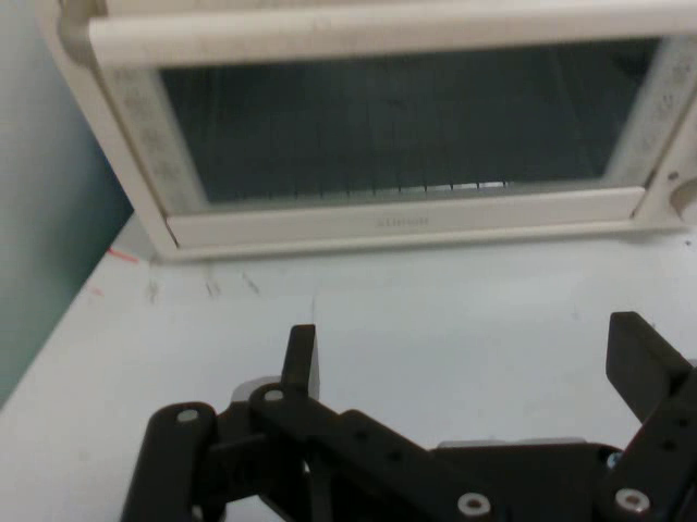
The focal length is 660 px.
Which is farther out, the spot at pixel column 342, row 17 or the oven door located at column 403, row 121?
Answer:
oven door located at column 403, row 121
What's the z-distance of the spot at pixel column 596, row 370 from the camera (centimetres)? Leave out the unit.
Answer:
54.5
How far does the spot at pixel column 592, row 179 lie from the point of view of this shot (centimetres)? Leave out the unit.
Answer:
57.5
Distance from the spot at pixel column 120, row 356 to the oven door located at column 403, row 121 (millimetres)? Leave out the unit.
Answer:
341
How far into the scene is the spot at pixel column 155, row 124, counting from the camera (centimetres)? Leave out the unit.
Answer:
47.2
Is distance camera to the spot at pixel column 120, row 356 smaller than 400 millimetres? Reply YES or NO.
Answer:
NO.
